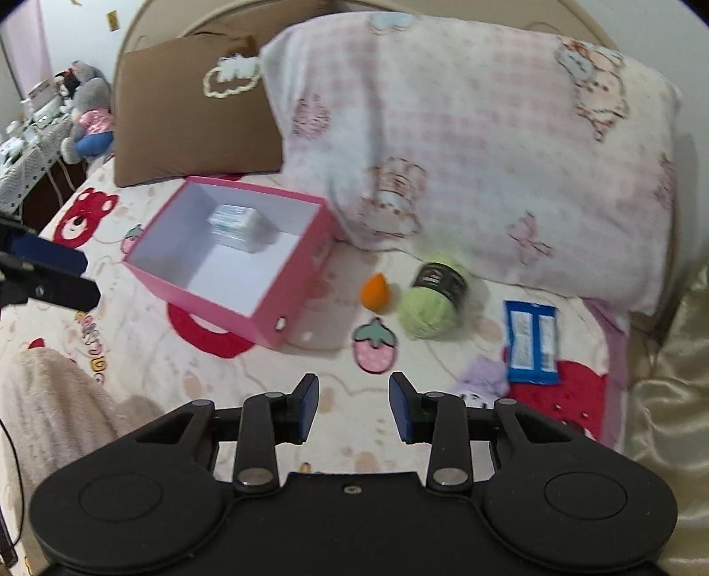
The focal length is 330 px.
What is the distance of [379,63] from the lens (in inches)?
13.05

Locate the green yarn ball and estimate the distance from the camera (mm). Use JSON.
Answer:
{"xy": [432, 295], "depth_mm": 361}

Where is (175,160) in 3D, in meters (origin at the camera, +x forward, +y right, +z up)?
(0.559, -0.361, 0.300)

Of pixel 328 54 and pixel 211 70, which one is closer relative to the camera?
pixel 328 54

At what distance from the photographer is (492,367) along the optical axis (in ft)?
1.134

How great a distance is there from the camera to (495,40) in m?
0.272

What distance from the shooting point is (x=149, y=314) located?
457 mm

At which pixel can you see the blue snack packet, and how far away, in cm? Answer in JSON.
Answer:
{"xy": [531, 341], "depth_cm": 36.6}

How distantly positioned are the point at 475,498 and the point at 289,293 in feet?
1.169

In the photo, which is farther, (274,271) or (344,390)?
(274,271)

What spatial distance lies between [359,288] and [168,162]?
0.494m

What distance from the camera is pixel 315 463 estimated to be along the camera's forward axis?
1.130ft

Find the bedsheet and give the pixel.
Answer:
(310, 368)

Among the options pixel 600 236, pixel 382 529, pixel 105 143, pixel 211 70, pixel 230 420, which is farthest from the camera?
pixel 105 143

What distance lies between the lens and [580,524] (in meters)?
0.035

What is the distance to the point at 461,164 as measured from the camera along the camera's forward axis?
14.35 inches

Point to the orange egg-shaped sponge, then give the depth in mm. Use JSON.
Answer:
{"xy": [375, 289], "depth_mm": 410}

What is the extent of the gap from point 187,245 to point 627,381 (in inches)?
28.05

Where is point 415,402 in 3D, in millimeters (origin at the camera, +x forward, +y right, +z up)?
(97, 19, -29)

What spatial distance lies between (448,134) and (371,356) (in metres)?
0.290

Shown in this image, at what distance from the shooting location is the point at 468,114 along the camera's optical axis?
1.076 ft
